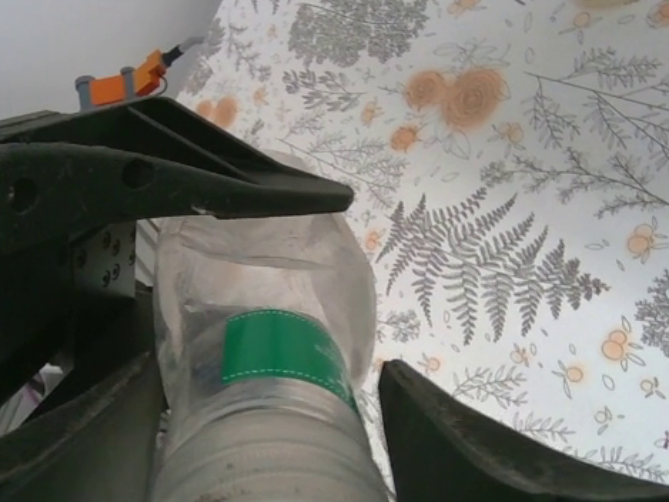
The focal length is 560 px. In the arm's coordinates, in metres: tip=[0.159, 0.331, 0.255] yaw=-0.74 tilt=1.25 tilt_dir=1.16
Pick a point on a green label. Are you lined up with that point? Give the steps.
Green label: at (268, 341)
Going straight down, the gripper lands at: (270, 367)
Error right in the image ~ 0.028 m
Error up in the image ~ 0.001 m
Image right, in the arm's axes = (cos(yaw), sin(yaw)) = (cos(-0.74), sin(-0.74)) = (0.738, -0.674)
Image up, in the arm's axes = (-sin(yaw), cos(yaw)) = (0.674, 0.738)
Move = error right * image right + error up * image up = 0.028 * (0.738, -0.674) + 0.001 * (0.674, 0.738) = (0.021, -0.018) m
New position = tip + move = (0.159, 0.331) + (0.021, -0.018) = (0.180, 0.313) m
Distance to move = sqrt(0.021**2 + (-0.018)**2) = 0.028 m
Lined up (within 0.02 m)? 0.028 >= 0.02, so no
